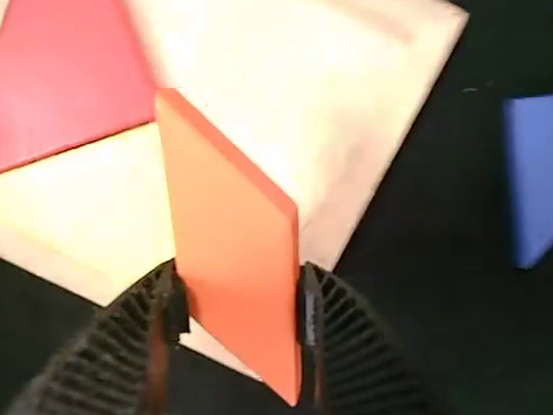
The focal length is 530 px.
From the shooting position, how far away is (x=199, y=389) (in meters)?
0.172

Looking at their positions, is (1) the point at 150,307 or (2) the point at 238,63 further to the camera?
(2) the point at 238,63

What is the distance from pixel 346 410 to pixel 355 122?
8.9 cm

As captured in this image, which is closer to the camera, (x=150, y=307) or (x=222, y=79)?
(x=150, y=307)

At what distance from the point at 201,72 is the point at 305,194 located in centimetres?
4.6

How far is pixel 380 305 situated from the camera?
16.7 cm

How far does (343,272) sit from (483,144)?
55 mm

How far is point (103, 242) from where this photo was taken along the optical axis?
0.159m

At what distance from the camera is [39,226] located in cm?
15.8

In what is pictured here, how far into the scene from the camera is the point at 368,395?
8.9 cm

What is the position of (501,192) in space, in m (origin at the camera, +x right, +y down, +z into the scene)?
(0.066, -0.004, 0.159)

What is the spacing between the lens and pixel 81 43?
0.487 ft

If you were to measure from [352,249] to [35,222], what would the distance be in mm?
96

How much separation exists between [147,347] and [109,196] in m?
0.070

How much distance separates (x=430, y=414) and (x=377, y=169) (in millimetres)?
83

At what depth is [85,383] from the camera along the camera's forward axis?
8.9 cm

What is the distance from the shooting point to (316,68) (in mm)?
151

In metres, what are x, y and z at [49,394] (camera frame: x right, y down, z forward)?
(-0.037, 0.031, 0.086)

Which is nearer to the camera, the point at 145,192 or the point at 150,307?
the point at 150,307

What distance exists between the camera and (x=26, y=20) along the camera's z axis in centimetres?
14.7

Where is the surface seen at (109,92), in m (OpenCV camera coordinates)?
(-0.048, -0.033, 0.151)
